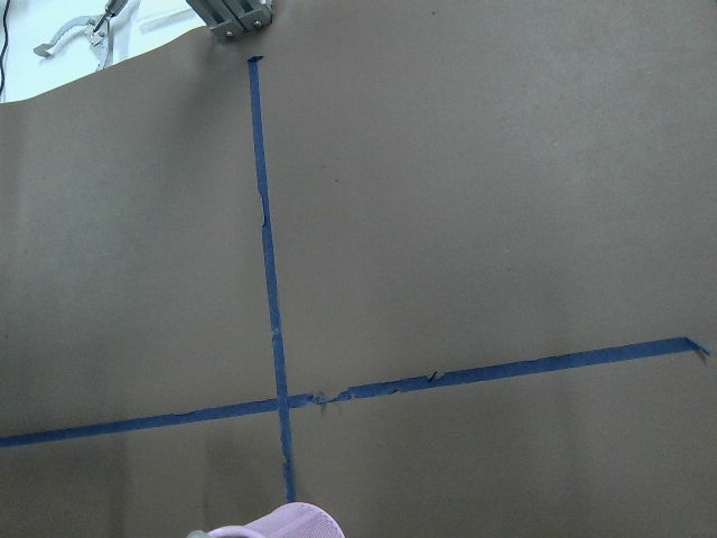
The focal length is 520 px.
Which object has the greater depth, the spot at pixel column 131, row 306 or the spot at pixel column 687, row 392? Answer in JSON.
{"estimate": "spot at pixel column 131, row 306"}
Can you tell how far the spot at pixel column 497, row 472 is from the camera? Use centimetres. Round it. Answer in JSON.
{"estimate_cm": 37}
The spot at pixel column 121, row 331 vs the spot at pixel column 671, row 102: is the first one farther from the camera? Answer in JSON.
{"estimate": true}
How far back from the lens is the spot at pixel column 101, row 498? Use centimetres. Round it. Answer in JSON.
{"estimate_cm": 47}
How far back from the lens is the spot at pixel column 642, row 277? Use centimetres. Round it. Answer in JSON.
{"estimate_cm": 37}
